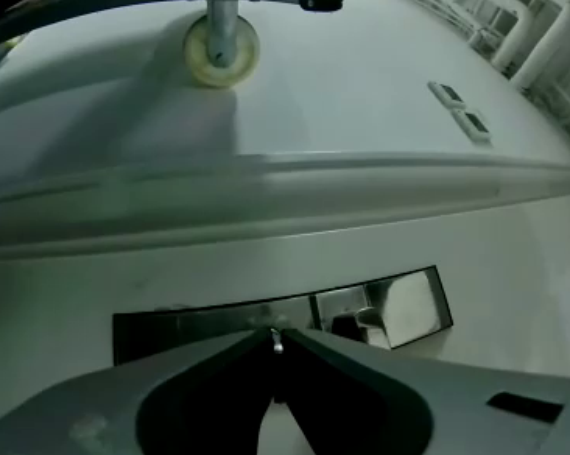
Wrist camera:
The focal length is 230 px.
quick q: the spot at pixel (x=467, y=103) under 28 cm from the cam?
No
Work out which of the spot at pixel (x=365, y=298) and the spot at pixel (x=455, y=89) is closer to the camera.
The spot at pixel (x=365, y=298) is the nearer one.
Estimate the distance between the camera and the spot at pixel (x=466, y=345).
The spot at pixel (x=466, y=345) sits about 21.4 cm away.
